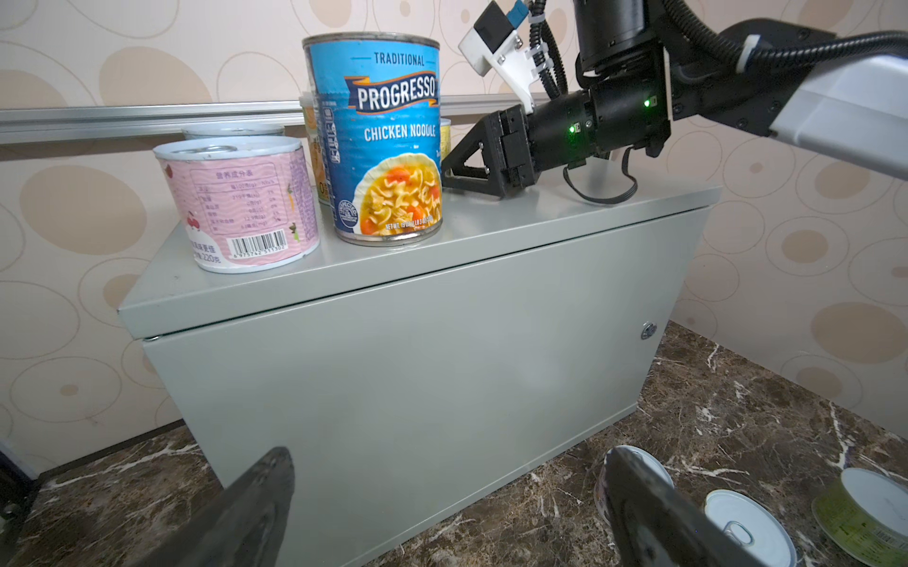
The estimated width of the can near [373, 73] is 7.4 cm.
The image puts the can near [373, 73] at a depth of 17.2 cm.
